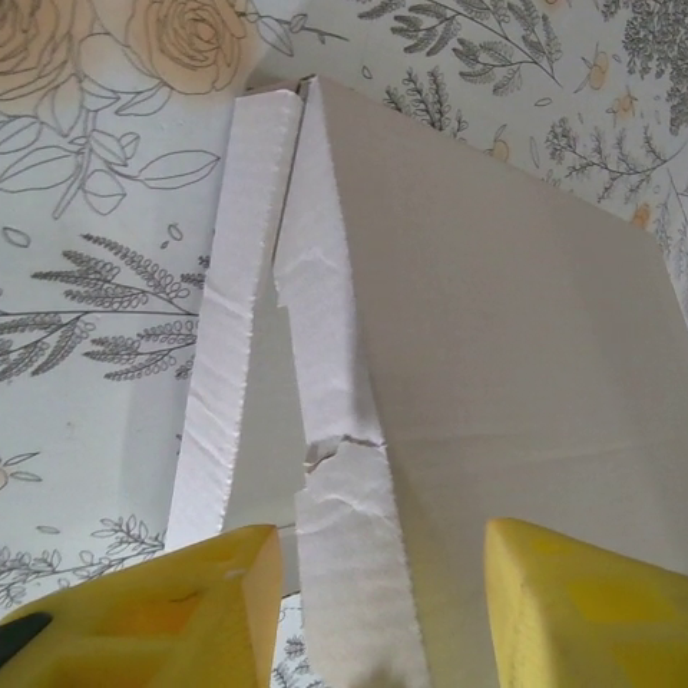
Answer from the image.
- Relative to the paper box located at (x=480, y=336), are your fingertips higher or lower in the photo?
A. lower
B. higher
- A
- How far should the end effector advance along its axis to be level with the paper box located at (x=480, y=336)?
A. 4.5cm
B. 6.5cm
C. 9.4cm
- B
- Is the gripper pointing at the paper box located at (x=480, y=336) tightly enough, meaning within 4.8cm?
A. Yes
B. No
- A
